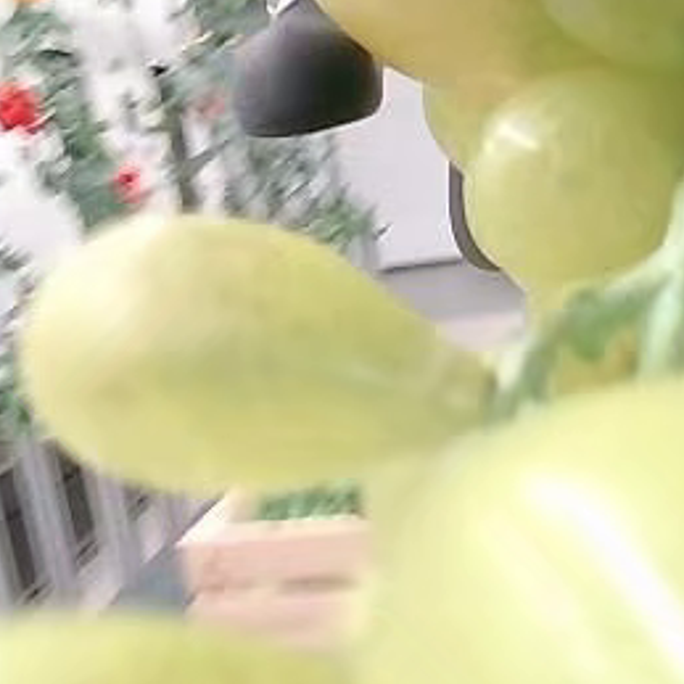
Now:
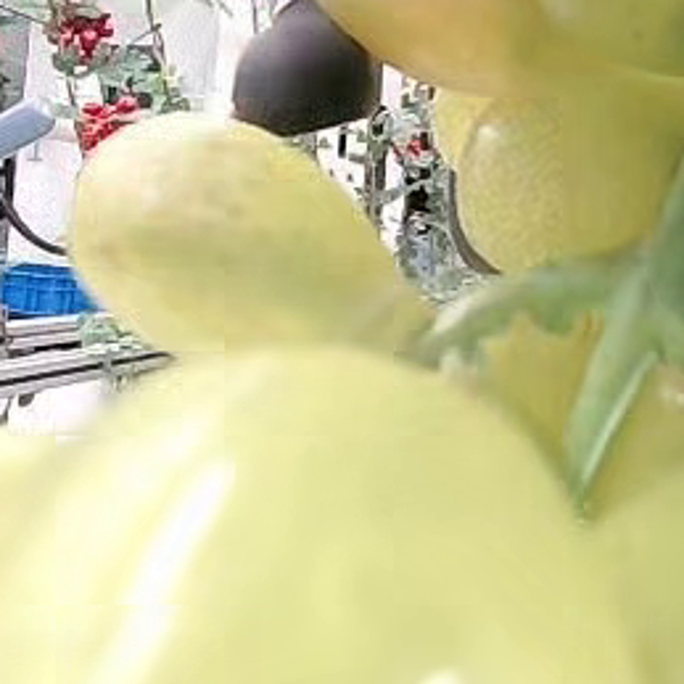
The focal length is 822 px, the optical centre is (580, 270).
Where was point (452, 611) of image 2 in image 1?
out of view
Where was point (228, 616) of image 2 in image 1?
out of view
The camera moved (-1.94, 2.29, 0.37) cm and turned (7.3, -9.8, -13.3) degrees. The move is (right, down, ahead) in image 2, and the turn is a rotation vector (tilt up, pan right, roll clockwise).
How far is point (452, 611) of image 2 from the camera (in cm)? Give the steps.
Same point in image 1: out of view, so can't triangulate
Depth ≈ 5.0 cm
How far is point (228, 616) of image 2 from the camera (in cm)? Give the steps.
Same point in image 1: out of view, so can't triangulate
Depth ≈ 4.8 cm
